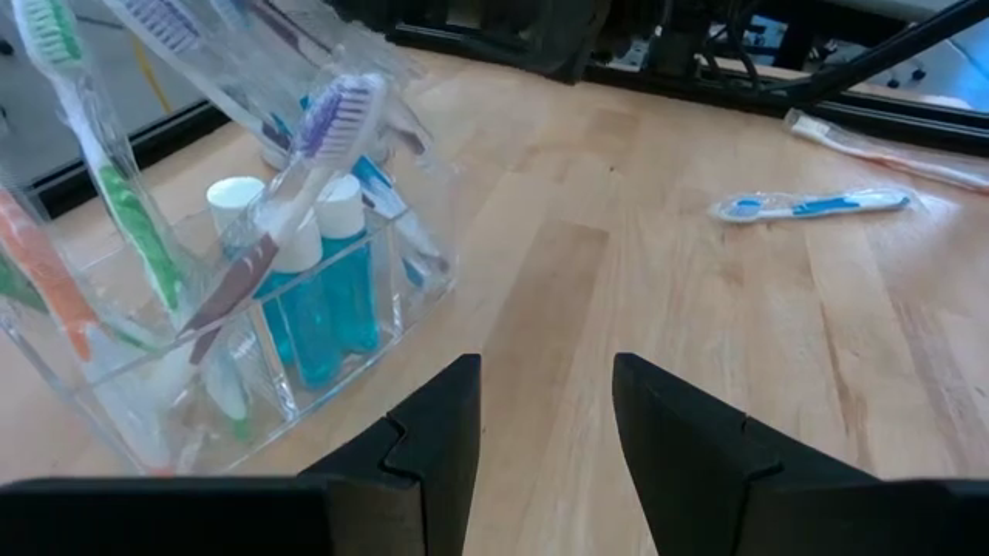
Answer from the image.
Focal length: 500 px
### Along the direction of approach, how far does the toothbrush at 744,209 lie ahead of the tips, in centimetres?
About 28.6 centimetres.

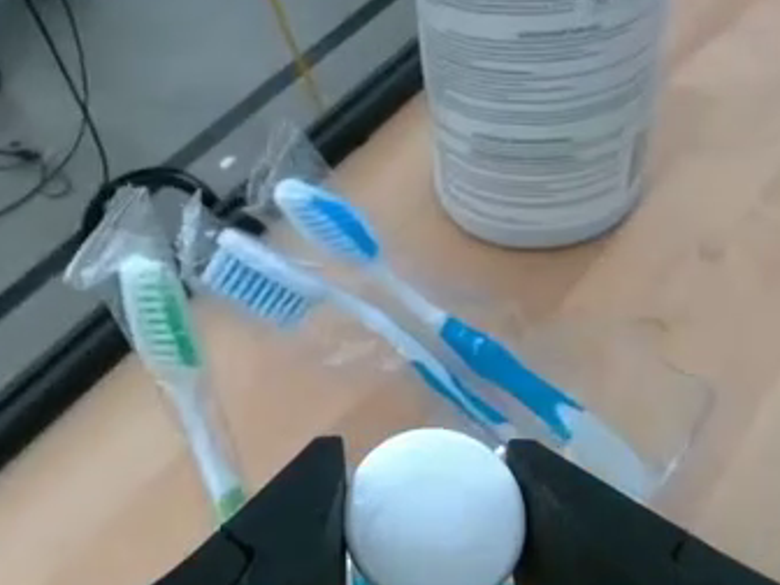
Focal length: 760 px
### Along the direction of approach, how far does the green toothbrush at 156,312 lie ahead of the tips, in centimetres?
About 6.4 centimetres.

